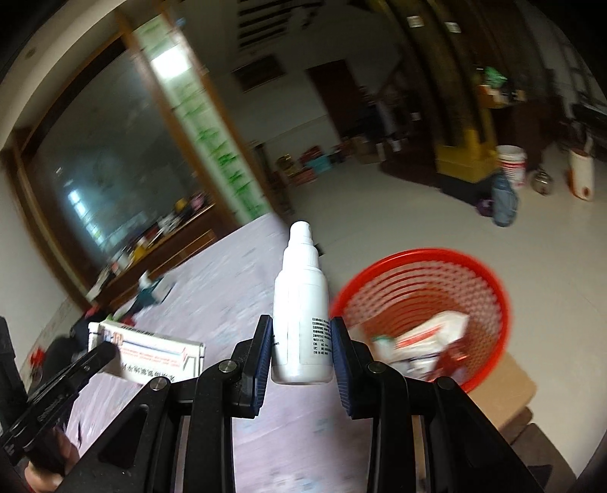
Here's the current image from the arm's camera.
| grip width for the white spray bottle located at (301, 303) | 0.028 m. |
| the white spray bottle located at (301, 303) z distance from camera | 0.111 m. |
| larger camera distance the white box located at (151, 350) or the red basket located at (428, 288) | The red basket. |
